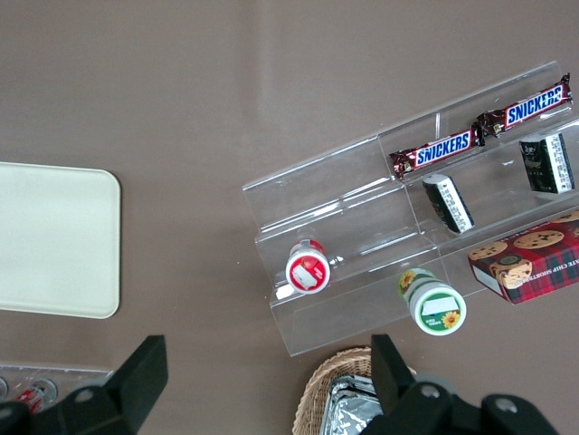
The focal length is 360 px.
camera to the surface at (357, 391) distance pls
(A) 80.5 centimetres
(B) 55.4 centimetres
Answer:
(B)
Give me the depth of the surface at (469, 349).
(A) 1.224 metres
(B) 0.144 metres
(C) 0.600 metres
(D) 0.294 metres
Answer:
(C)
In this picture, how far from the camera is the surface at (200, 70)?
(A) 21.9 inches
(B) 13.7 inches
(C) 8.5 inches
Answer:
(A)
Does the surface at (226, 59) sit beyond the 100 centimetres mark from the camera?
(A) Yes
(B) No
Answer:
(B)
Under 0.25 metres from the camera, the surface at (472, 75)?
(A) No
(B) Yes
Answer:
(A)
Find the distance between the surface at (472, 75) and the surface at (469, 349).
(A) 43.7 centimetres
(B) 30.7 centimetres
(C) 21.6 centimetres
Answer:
(A)
